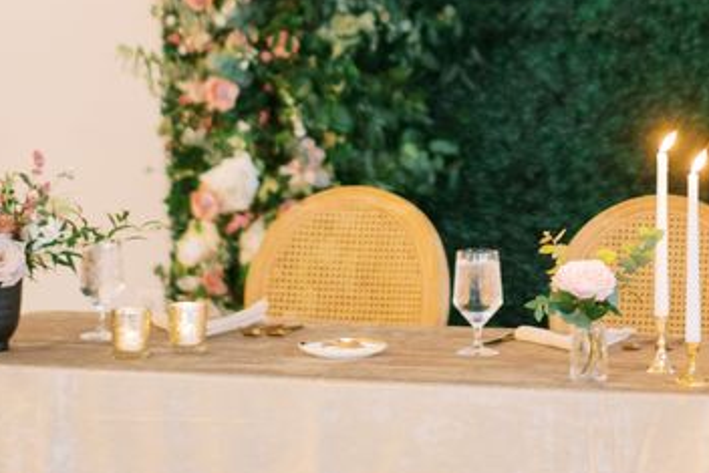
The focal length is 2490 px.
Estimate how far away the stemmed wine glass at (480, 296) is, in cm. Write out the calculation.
Opposite edges: (477, 249), (477, 356)
True size: about 16.5 cm
Apparent size = 356 - 249 = 107 px
Distance from the camera = focal length * true size / apparent size = 2490 * 16.5 / 107 = 384.0 cm
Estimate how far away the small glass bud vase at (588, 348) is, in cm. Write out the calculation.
Opposite edges: (590, 323), (590, 381)
True size: about 8.8 cm
Apparent size = 381 - 323 = 58 px
Distance from the camera = focal length * true size / apparent size = 2490 * 8.8 / 58 = 377.8 cm
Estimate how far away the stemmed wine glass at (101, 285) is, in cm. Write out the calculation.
Opposite edges: (99, 241), (104, 343)
True size: about 16.4 cm
Apparent size = sqrt((104 - 99)^2 + (343 - 241)^2) = 102 px
Distance from the camera = focal length * true size / apparent size = 2490 * 16.4 / 102 = 400.4 cm
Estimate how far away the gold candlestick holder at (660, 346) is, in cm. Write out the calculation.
Opposite edges: (666, 318), (658, 374)
True size: about 8.6 cm
Apparent size = sqrt((666 - 658)^2 + (374 - 318)^2) = 57 px
Distance from the camera = focal length * true size / apparent size = 2490 * 8.6 / 57 = 375.7 cm
